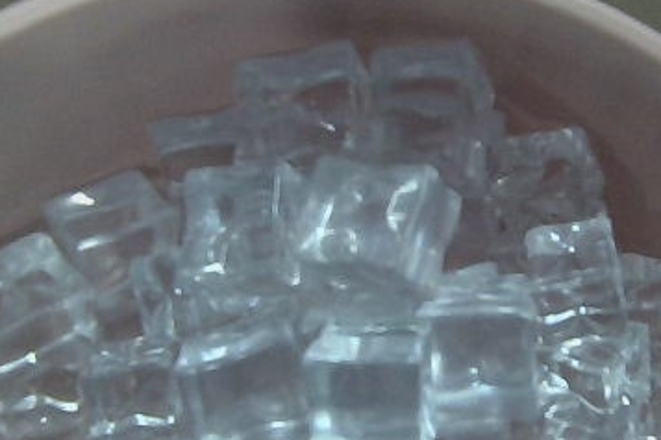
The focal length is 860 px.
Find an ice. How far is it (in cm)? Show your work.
Location: (371, 437)
Edges: (311, 407), (421, 399)
Apparent size = √((421 − 311)² + (407 − 399)²) = 110 px
Real size ≈ 2.0 cm
Distance from the camera = focal length × real size ÷ apparent size = 860 × 2.0 ÷ 110 = 15.6 cm
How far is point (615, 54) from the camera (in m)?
0.132
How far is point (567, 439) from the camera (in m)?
0.180
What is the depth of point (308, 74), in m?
0.163
